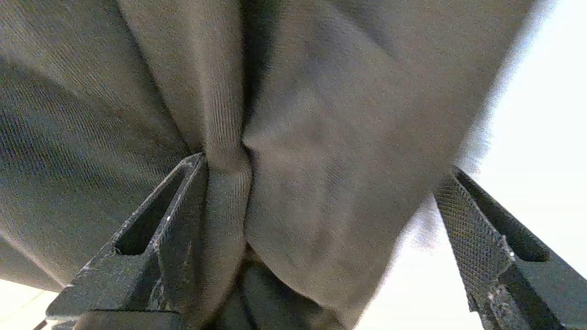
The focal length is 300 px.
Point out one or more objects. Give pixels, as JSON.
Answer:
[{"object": "garment", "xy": [321, 92]}]

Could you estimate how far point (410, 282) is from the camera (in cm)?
13.2

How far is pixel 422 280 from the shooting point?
0.13 meters

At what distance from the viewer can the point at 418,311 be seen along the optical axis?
138 mm
